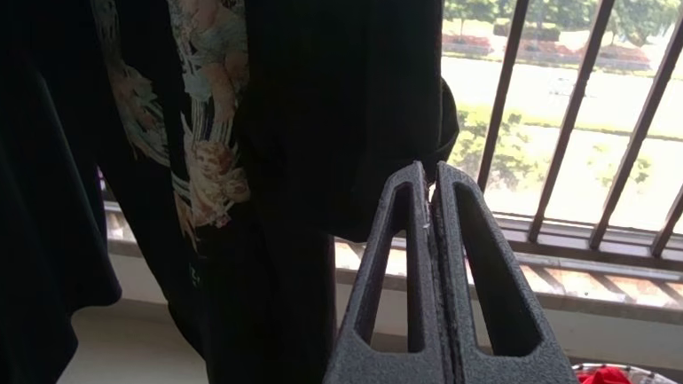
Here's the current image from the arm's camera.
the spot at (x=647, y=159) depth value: 104.2 cm.
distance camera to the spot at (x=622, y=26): 88.5 cm.
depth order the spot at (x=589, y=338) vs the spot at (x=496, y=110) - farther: The spot at (x=589, y=338).
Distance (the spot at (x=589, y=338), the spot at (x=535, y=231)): 27.4 cm.
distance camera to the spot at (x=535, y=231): 113.6 cm.
